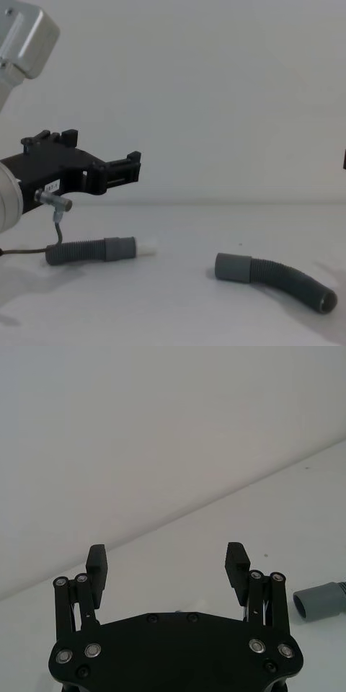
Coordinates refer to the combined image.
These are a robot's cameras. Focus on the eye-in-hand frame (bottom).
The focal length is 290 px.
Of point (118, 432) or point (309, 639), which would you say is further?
point (118, 432)

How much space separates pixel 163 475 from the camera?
408 mm

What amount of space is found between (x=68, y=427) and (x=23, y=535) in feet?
0.482

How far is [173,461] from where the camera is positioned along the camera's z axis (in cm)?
40.5

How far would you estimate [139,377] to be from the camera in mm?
331

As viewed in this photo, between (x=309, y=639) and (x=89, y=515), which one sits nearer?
(x=309, y=639)

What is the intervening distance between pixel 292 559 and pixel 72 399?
0.310m

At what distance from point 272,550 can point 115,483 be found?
0.220 m

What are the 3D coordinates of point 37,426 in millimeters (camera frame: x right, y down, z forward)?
(-149, -102, 302)

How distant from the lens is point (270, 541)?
0.370 meters

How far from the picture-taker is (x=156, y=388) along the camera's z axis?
0.346 meters

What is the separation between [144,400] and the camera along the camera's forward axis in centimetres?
34.7

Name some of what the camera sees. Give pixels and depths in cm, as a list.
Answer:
- cuff (322, 600): 25.2 cm

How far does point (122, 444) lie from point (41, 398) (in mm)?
108

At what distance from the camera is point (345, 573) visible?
0.312m

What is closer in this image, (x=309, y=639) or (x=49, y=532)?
(x=309, y=639)

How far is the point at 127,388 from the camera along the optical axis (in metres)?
0.330

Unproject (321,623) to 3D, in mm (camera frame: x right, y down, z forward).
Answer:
(137, 96, 268)
